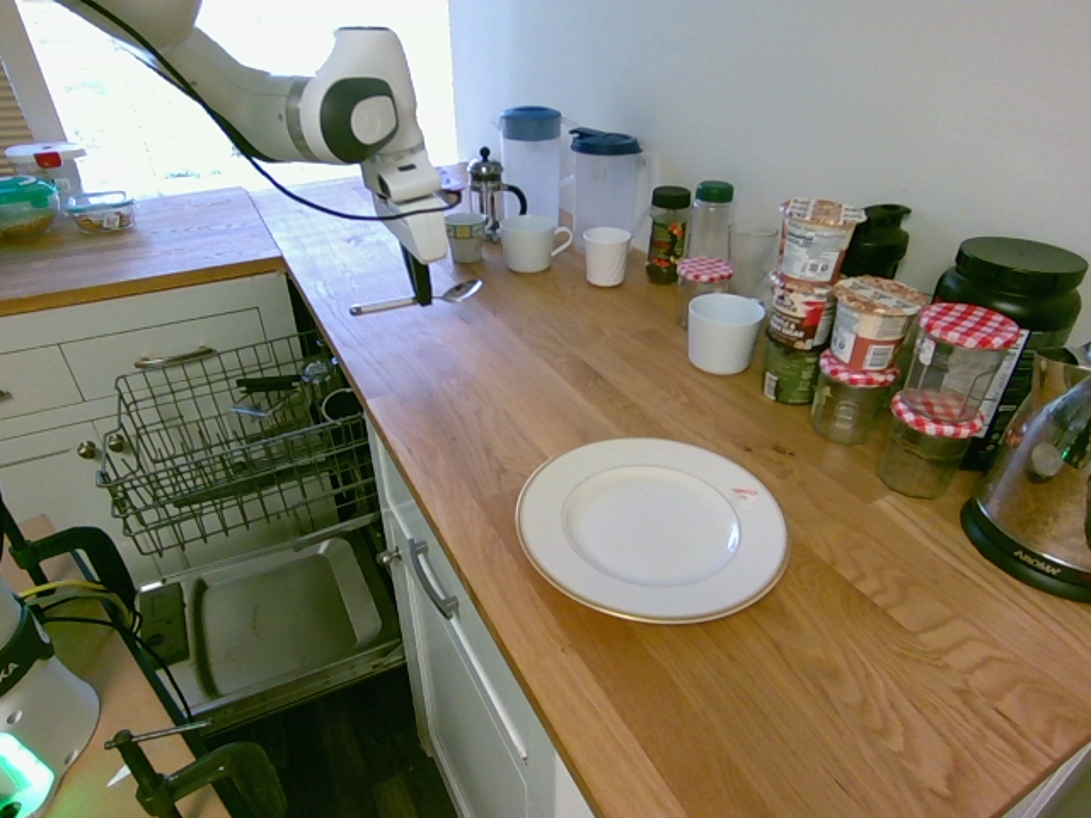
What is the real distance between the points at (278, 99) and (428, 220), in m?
0.198
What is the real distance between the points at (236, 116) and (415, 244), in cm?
22.8
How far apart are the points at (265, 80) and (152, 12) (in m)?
0.214
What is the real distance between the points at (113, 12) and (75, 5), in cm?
2.5
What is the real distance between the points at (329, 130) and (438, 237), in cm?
17.5
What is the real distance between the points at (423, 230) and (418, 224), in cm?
1.0
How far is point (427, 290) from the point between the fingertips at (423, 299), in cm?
2.1
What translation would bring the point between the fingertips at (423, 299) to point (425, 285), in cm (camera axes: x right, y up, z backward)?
0.7, 1.5, 2.4
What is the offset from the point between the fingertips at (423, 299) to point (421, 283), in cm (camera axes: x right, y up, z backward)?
0.3, 1.7, 2.9
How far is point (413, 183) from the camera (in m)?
0.765
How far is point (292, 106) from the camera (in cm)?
67.5
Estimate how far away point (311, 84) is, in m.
0.670
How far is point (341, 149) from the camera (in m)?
0.689
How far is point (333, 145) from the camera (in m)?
0.683
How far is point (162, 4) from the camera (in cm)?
48.9
